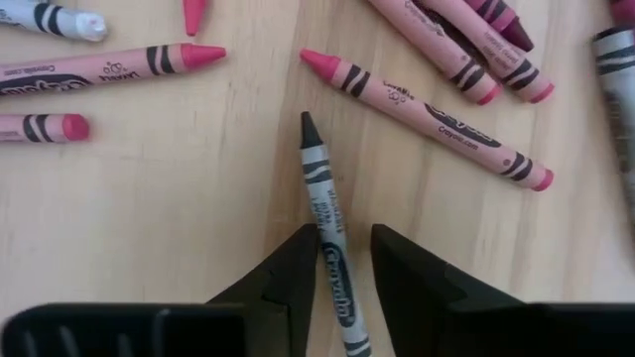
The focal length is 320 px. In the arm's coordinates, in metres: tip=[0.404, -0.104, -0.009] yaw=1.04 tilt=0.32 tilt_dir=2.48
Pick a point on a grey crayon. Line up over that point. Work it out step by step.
Grey crayon: pixel (327, 233)
Spot straight below the gripper: (348, 235)
Error right in the picture: about -0.008 m
Error up in the picture: about 0.002 m
Picture right, in the arm's axes = (cos(yaw), sin(yaw)) = (cos(1.04), sin(1.04)) = (0.506, 0.862)
Picture up, in the arm's axes = (-sin(yaw), cos(yaw)) = (-0.862, 0.506)
Move = error right * picture right + error up * picture up = -0.008 * (0.506, 0.862) + 0.002 * (-0.862, 0.506) = (-0.006, -0.006) m
New position = tip + move = (0.404, -0.104) + (-0.006, -0.006) = (0.398, -0.110) m
Length of the move = sqrt((-0.006)^2 + (-0.006)^2) = 0.008 m
Lined up before the move (within 0.02 m)? 0.008 < 0.02, so yes
